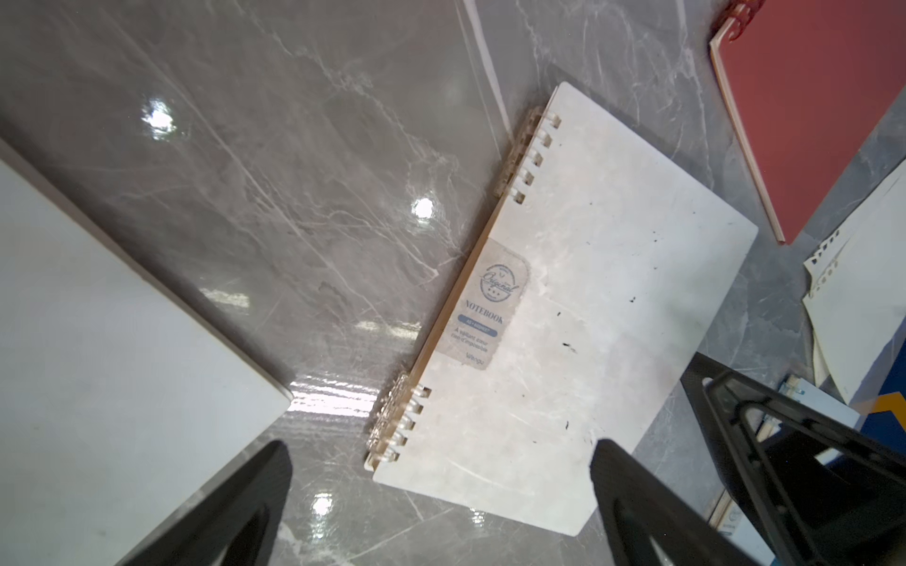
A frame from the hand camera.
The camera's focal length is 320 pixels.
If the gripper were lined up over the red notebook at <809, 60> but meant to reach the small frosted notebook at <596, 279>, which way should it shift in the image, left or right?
left
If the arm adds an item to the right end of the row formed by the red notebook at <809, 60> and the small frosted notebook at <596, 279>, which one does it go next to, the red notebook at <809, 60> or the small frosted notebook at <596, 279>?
the red notebook
